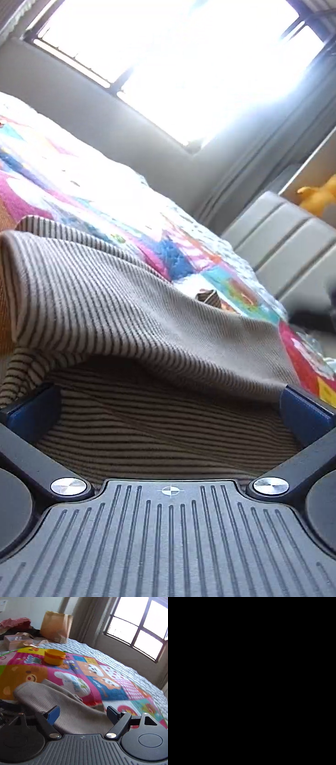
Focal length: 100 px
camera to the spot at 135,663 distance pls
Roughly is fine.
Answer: 1825 millimeters
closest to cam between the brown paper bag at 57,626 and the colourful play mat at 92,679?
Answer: The colourful play mat
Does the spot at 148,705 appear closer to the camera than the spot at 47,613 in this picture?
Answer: Yep
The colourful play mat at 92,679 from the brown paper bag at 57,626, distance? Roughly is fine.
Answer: 727 millimeters
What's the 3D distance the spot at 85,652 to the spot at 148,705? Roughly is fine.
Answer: 763 millimeters
